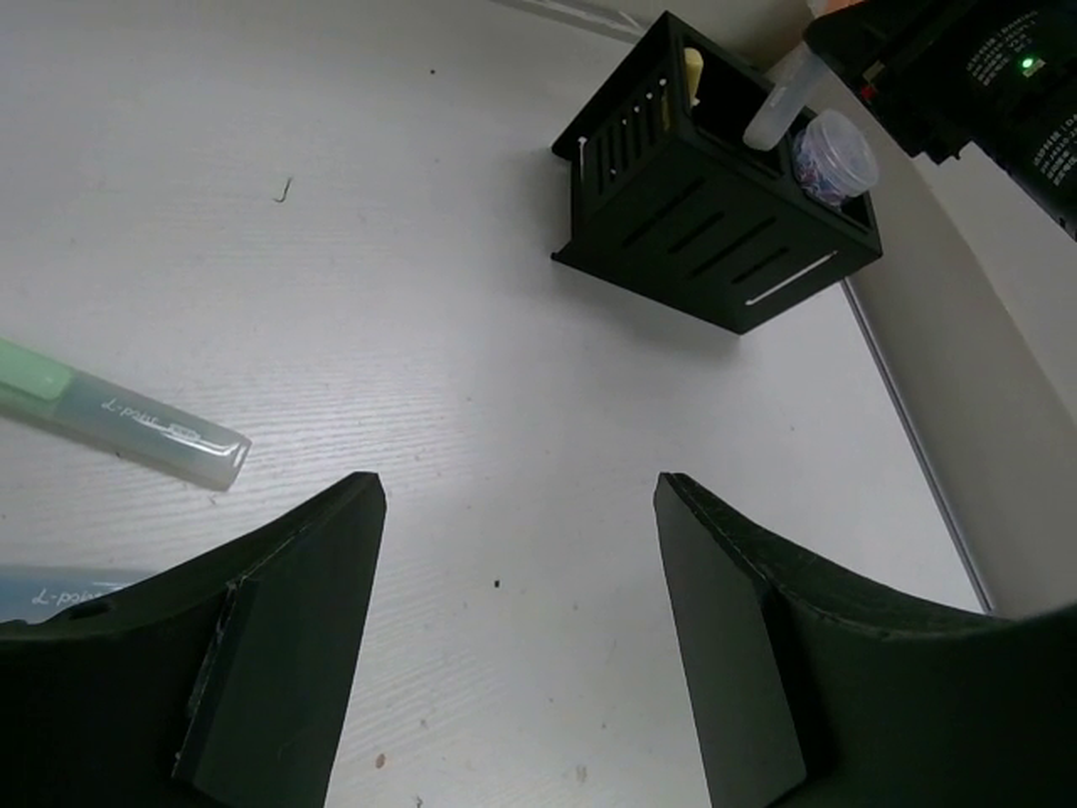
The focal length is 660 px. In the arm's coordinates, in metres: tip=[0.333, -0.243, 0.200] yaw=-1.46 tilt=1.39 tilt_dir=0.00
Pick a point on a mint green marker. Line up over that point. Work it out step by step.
Mint green marker: pixel (118, 423)
Spot straight below the gripper: (307, 613)
Error right in the picture ≈ -0.091 m
Error up in the picture ≈ 0.066 m
Picture right, in the arm's axes = (cos(yaw), sin(yaw)) = (cos(-1.46), sin(-1.46)) = (0.111, -0.994)
Picture up, in the arm's axes = (-sin(yaw), cos(yaw)) = (0.994, 0.111)
Move = error right * picture right + error up * picture up = -0.091 * (0.111, -0.994) + 0.066 * (0.994, 0.111) = (0.056, 0.098) m
Target = tip + move = (0.333, -0.243) + (0.056, 0.098) = (0.389, -0.145) m
Length of the move = sqrt(0.056^2 + 0.098^2) = 0.113 m
Lined up before the move (within 0.02 m)? 0.113 >= 0.02, so no
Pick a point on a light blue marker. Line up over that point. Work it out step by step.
Light blue marker: pixel (51, 596)
Spot straight below the gripper: (307, 613)
Error right in the picture ≈ -0.094 m
Error up in the picture ≈ -0.005 m (measured parallel to the ground, though from here the point appears above the landing spot)
Picture right, in the arm's axes = (cos(yaw), sin(yaw)) = (cos(-1.46), sin(-1.46)) = (0.111, -0.994)
Picture up, in the arm's axes = (-sin(yaw), cos(yaw)) = (0.994, 0.111)
Move = error right * picture right + error up * picture up = -0.094 * (0.111, -0.994) + (-0.005) * (0.994, 0.111) = (-0.015, 0.093) m
Target = tip + move = (0.333, -0.243) + (-0.015, 0.093) = (0.318, -0.150) m
Length of the move = sqrt((-0.015)^2 + 0.093^2) = 0.094 m
Lined up before the move (within 0.02 m)? 0.094 >= 0.02, so no
